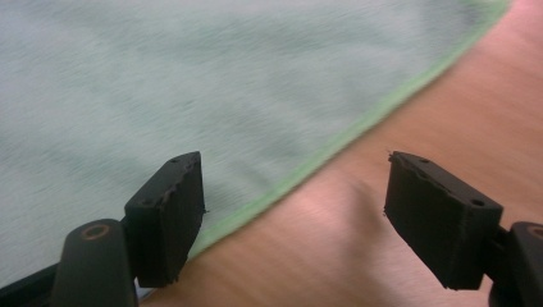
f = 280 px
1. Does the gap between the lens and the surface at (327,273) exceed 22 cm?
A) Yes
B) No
B
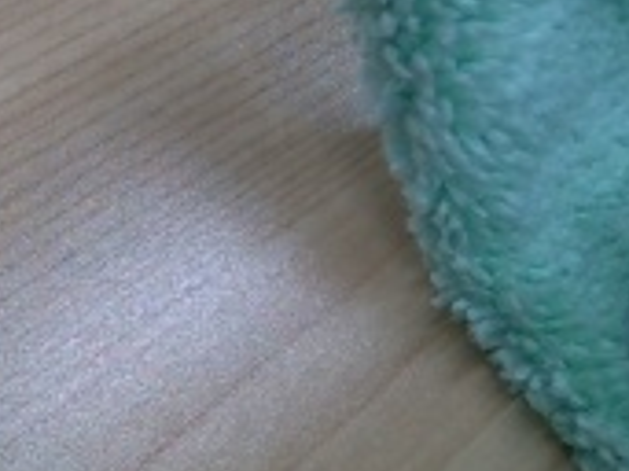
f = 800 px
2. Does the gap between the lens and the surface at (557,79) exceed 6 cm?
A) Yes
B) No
A
